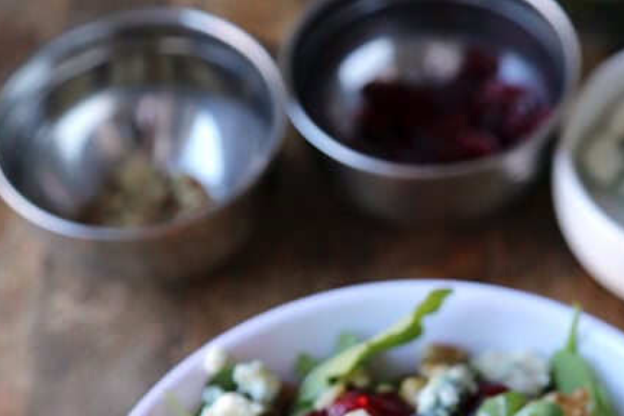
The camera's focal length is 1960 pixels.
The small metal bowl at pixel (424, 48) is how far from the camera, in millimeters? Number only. 611
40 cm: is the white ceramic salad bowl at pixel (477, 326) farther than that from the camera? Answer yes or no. yes
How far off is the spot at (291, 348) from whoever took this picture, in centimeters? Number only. 50.2
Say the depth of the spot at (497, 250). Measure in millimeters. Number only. 585
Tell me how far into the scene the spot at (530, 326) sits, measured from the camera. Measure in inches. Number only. 19.6
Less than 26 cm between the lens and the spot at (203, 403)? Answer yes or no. no
